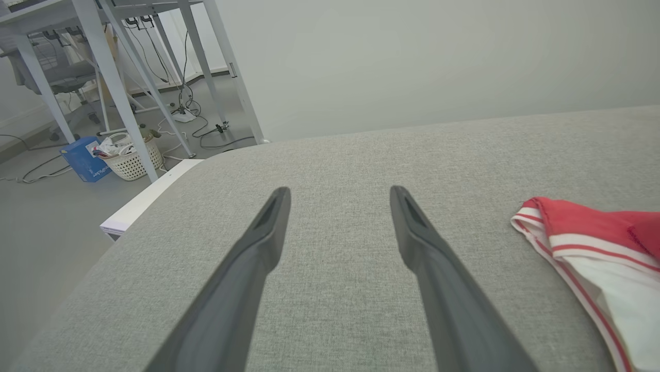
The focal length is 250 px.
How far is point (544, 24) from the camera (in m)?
0.455
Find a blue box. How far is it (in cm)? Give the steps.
Position in the image: (85, 160)
Endpoints: (75, 140), (98, 180)
Apparent size = sqrt((98 - 75)**2 + (180 - 140)**2) = 46 px
Physical size ~ 23.0 cm
Distance = focal length * physical size / apparent size = 250 * 23.0 / 46 = 125.0 cm
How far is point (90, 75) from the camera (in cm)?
186.3
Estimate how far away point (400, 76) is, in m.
0.562
